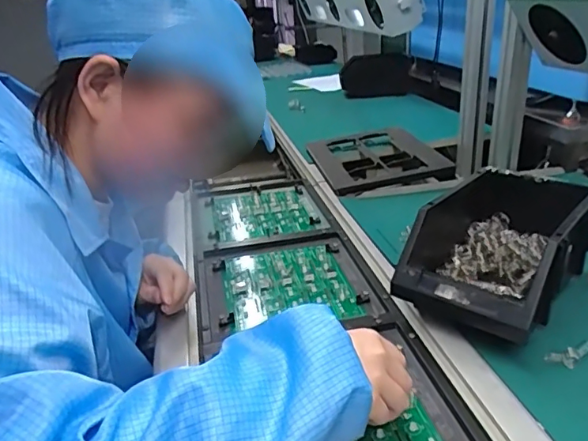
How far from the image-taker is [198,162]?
58.4 cm

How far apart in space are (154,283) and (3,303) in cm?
25.5

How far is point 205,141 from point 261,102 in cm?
7.6

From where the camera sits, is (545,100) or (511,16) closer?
(511,16)

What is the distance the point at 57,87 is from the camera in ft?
1.640

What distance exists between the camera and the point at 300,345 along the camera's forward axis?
0.378 m

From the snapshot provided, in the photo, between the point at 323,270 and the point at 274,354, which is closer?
the point at 274,354

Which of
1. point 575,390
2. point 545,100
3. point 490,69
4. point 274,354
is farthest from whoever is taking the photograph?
point 545,100

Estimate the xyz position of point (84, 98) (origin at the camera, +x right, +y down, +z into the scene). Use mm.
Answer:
(-191, -111, 473)

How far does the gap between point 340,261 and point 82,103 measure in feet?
1.380

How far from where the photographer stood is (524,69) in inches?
37.35

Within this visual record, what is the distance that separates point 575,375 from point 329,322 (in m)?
0.279

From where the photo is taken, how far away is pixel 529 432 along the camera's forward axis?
0.434m

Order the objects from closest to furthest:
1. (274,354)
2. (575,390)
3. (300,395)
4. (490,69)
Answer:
(300,395) < (274,354) < (575,390) < (490,69)

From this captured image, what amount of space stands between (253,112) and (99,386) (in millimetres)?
308

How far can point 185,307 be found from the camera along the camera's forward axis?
617 millimetres

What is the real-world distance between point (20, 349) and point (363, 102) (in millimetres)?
1598

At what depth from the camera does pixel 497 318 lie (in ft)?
1.675

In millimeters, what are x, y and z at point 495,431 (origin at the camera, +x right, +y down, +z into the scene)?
(173, 181, 440)

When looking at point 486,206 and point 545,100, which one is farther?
point 545,100

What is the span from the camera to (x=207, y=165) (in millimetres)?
593

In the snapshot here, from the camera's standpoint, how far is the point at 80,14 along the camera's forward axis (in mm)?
483

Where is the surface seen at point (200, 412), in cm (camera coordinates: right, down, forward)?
(-6.2, 12.6, 34.1)
